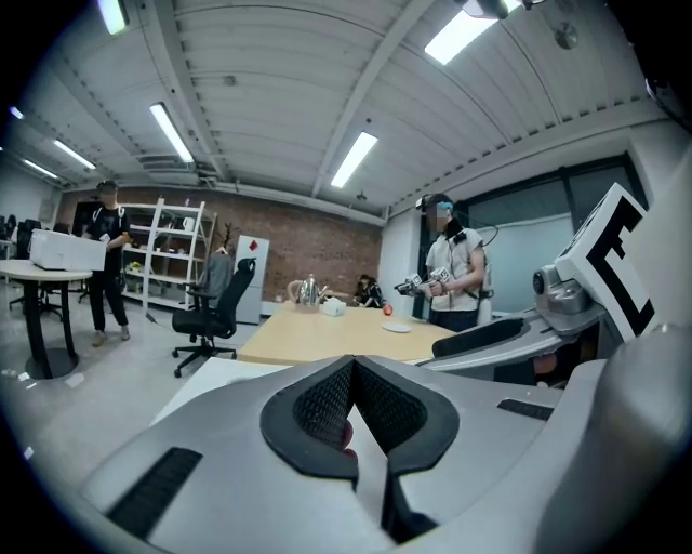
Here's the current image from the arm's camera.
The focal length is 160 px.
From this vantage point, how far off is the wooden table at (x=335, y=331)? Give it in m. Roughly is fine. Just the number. 0.7
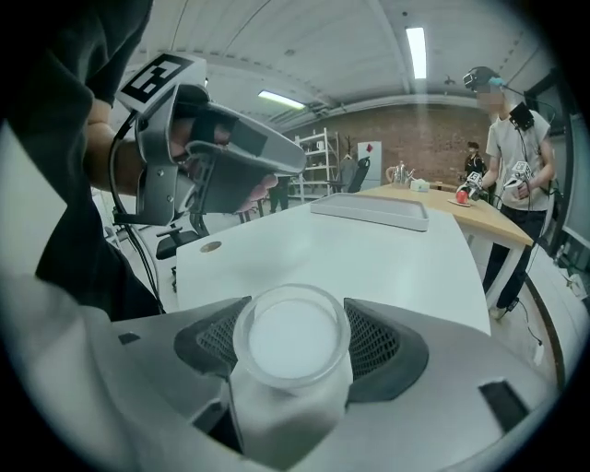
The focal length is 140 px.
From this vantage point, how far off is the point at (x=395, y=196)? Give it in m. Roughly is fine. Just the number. 0.7
